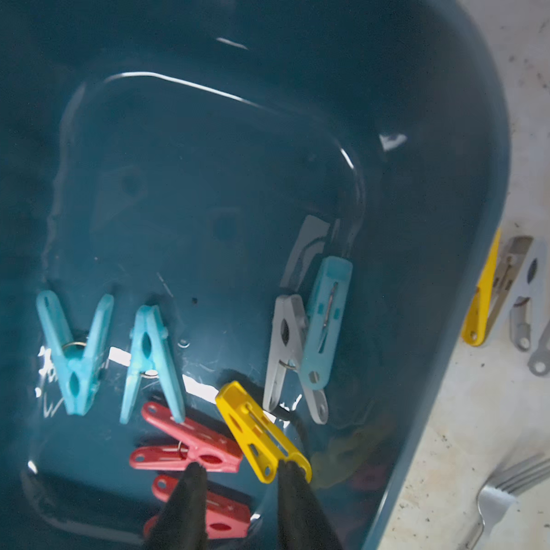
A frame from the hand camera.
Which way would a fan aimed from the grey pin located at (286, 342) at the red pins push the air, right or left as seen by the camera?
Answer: left
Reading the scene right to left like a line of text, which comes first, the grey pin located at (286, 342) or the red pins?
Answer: the grey pin
